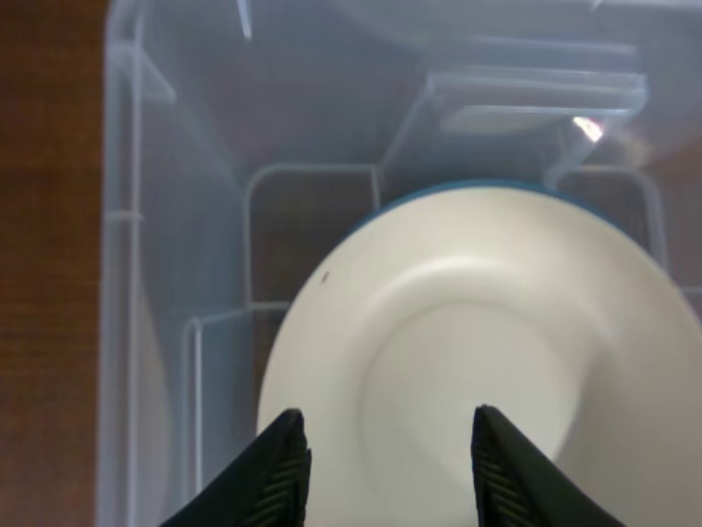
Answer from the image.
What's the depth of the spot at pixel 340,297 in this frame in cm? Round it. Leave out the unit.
21

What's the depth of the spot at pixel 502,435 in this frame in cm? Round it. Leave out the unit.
8

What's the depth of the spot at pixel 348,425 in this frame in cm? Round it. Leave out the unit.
22

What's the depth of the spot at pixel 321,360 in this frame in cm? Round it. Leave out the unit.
21

